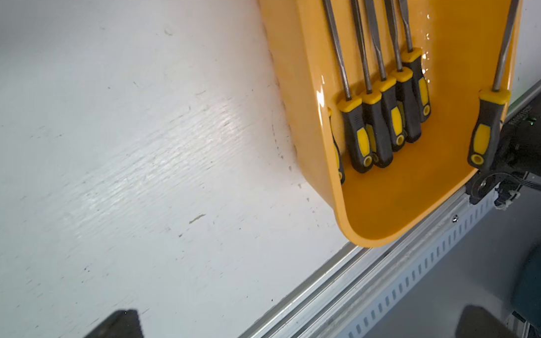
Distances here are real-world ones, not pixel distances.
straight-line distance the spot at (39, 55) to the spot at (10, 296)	11.6 cm
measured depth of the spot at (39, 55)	15.0 cm
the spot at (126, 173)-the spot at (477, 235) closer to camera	the spot at (126, 173)
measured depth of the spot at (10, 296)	18.8 cm
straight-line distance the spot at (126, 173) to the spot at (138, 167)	0.7 cm
